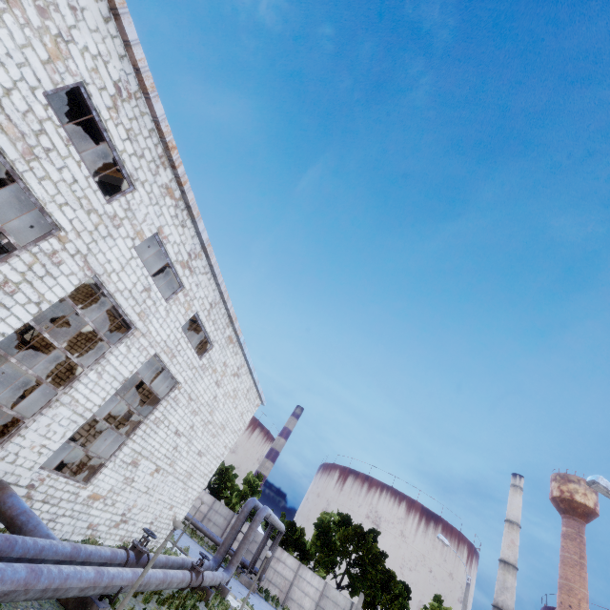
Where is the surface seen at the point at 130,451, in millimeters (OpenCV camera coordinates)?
(-7835, 6554, 13664)

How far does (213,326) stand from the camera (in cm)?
1595

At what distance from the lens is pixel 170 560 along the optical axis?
13391 millimetres

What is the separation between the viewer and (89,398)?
10938mm

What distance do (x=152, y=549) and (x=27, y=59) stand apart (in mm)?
21663

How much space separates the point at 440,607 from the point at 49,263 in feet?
147

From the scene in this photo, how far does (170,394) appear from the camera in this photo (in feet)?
48.7

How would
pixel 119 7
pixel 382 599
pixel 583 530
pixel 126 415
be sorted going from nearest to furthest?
pixel 119 7, pixel 126 415, pixel 382 599, pixel 583 530

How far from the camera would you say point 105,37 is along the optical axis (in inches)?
307

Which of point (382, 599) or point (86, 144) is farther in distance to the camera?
point (382, 599)

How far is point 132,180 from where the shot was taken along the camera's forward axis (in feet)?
31.6

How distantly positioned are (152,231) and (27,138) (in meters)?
4.06

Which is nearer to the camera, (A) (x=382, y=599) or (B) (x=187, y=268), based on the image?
(B) (x=187, y=268)

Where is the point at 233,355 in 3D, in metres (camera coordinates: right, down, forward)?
(-4.39, 3.05, 18.61)

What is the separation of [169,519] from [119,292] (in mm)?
15918

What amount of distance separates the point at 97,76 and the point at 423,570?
107270 millimetres

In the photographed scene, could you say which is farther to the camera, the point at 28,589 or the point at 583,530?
the point at 583,530

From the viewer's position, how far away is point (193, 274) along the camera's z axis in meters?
13.4

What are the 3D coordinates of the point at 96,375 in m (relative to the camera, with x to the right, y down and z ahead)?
(-7.43, 2.50, 10.88)

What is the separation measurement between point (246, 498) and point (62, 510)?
30904 millimetres

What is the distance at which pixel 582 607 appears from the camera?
50.6 m

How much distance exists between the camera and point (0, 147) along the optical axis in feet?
22.3

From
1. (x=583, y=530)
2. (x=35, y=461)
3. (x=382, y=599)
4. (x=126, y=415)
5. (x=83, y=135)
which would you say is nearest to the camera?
(x=35, y=461)
